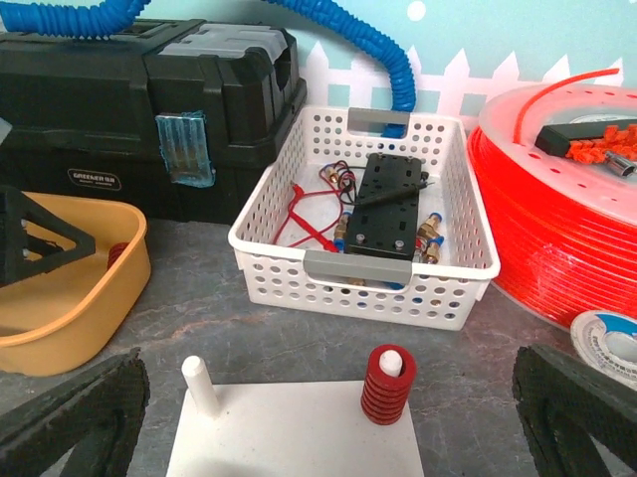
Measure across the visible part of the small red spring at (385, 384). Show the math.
True size: about 2.7 cm
Opposite edges: (365, 379), (409, 390)
Apparent size = sqrt((409 - 365)^2 + (390 - 379)^2) = 45 px
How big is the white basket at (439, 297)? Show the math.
True size: about 20.2 cm
Opposite edges: (251, 196), (490, 229)
Apparent size = sqrt((490 - 251)^2 + (229 - 196)^2) = 241 px
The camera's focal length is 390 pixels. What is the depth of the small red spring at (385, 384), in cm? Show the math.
Distance from the camera = focal length * true size / apparent size = 390 * 2.7 / 45 = 23.4 cm
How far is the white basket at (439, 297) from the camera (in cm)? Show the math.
Distance from the camera = focal length * true size / apparent size = 390 * 20.2 / 241 = 32.7 cm
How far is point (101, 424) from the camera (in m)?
0.082
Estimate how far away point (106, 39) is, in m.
0.372
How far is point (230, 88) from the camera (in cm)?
31.6
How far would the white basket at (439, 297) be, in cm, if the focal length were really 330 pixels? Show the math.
Distance from the camera = focal length * true size / apparent size = 330 * 20.2 / 241 = 27.7 cm
